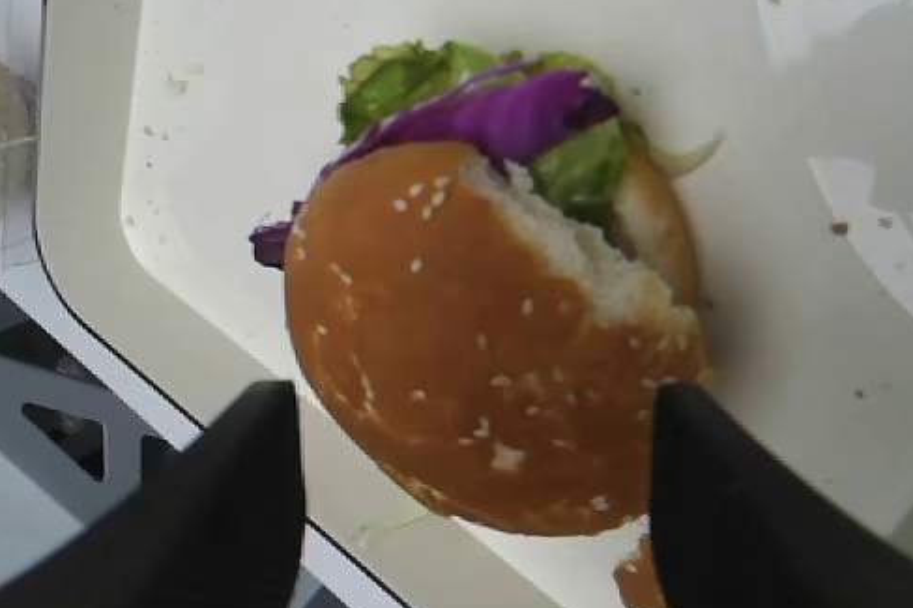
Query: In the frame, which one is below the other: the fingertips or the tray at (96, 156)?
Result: the fingertips
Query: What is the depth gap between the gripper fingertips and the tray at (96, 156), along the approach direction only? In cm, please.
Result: 17.2
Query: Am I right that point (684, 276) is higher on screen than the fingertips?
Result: yes
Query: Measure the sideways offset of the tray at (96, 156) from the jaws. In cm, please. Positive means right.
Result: -11.7
